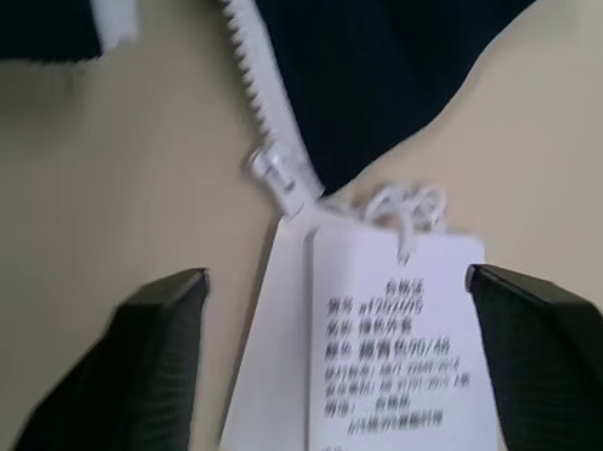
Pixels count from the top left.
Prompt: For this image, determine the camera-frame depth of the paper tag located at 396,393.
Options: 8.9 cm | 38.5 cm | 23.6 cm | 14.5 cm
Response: 14.5 cm

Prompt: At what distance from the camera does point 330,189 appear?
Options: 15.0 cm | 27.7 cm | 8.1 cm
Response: 15.0 cm

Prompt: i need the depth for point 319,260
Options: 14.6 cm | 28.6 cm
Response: 14.6 cm

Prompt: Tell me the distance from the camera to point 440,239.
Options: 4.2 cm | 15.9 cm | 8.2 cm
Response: 15.9 cm

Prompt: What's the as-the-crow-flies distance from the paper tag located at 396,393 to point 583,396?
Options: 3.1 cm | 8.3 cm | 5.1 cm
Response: 8.3 cm

